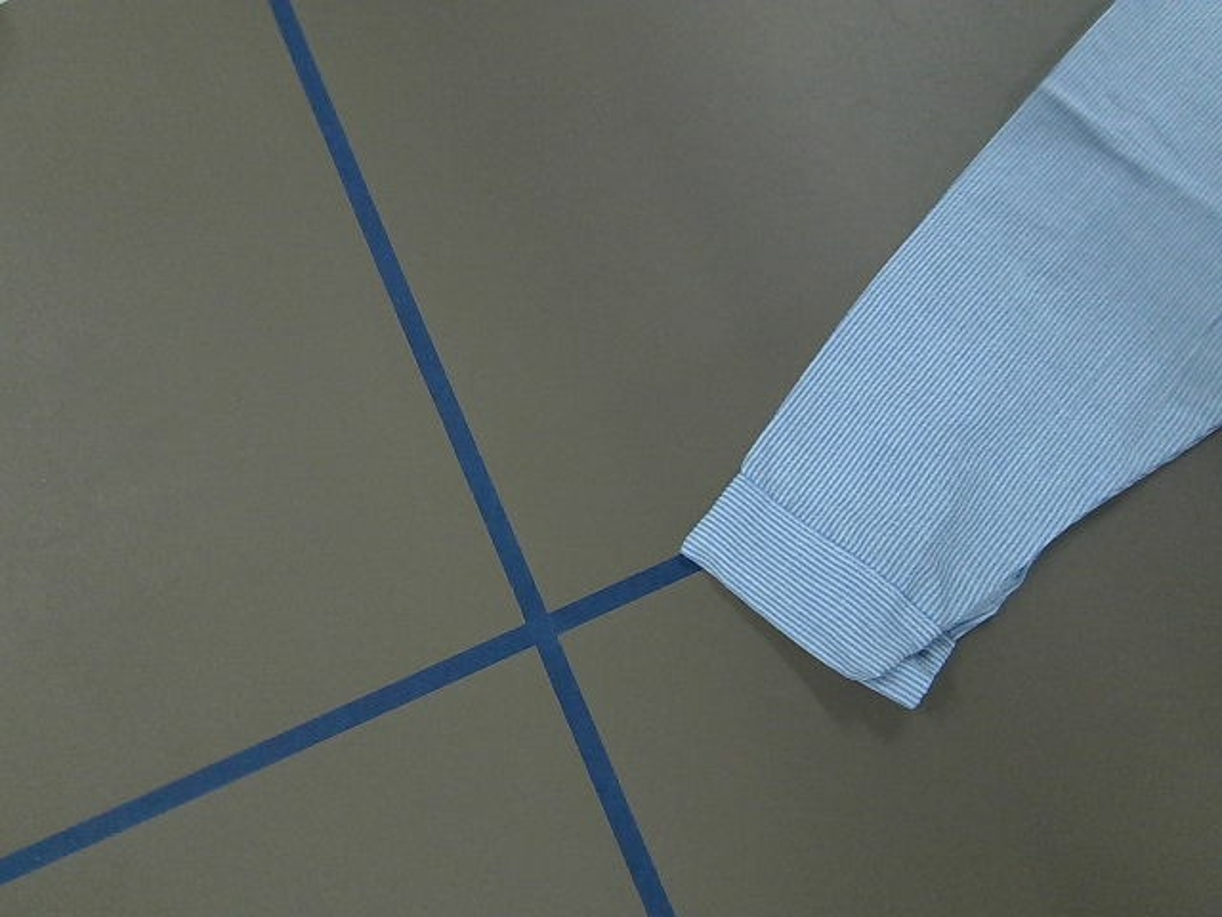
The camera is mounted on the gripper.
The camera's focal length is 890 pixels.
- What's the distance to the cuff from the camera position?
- about 14.7 inches
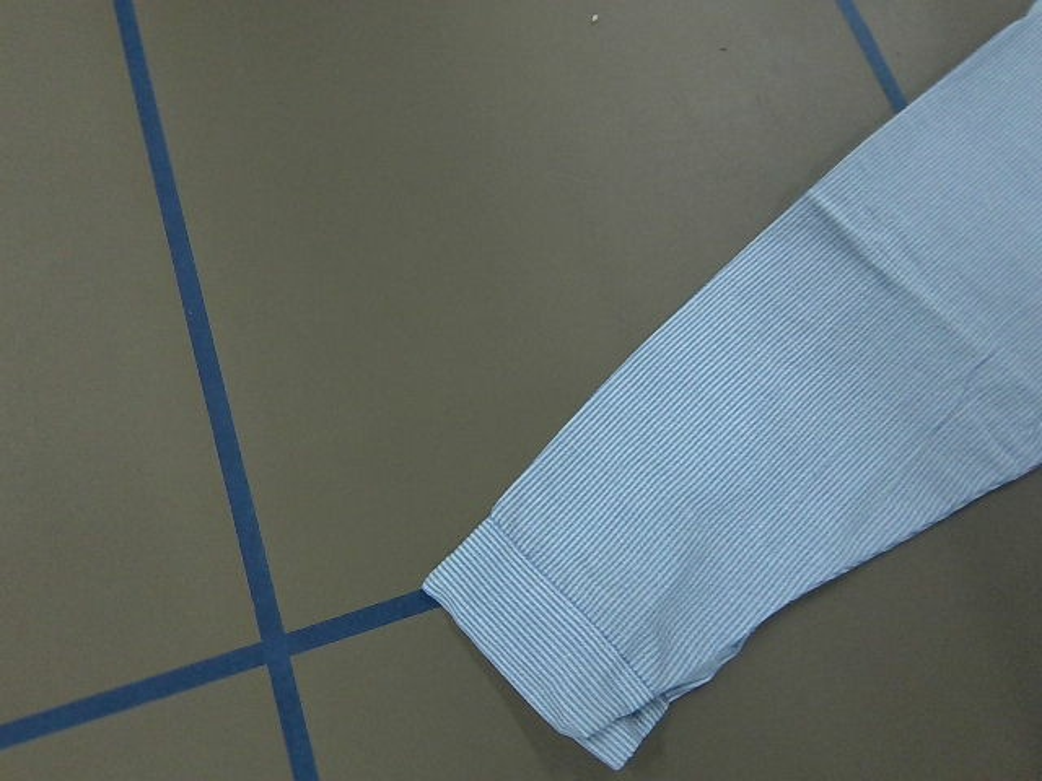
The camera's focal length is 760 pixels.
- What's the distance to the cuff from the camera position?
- about 13.0 inches
